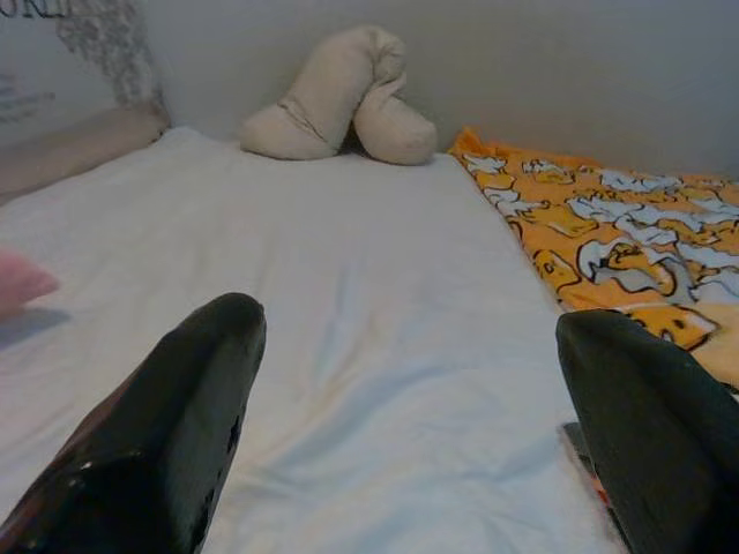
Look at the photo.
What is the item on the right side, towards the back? It is an orange cloth or blanket with a cartoon print in white and yellow.
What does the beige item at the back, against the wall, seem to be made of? Stuffed soft fabric
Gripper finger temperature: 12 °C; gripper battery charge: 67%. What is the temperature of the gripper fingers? 12 °C
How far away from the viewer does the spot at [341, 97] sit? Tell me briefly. I'd say 41.9 inches.
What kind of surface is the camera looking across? It is looking across a wide surface covered with a white sheet, which looks like a bed.
